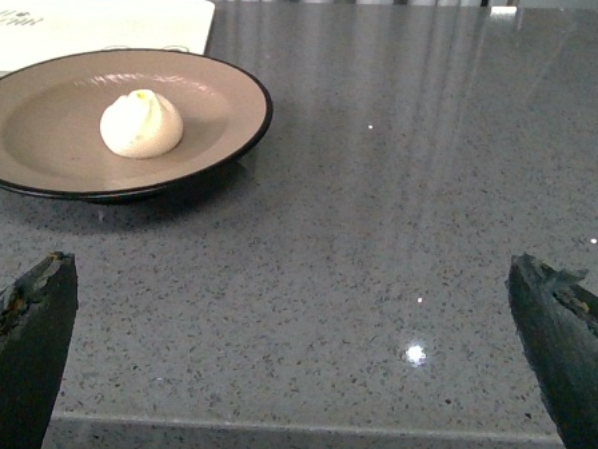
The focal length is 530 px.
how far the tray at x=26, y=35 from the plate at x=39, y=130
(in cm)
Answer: Roughly 31 centimetres
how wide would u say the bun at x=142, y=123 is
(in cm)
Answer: Roughly 6 centimetres
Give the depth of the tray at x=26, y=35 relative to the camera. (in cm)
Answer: Roughly 65 centimetres
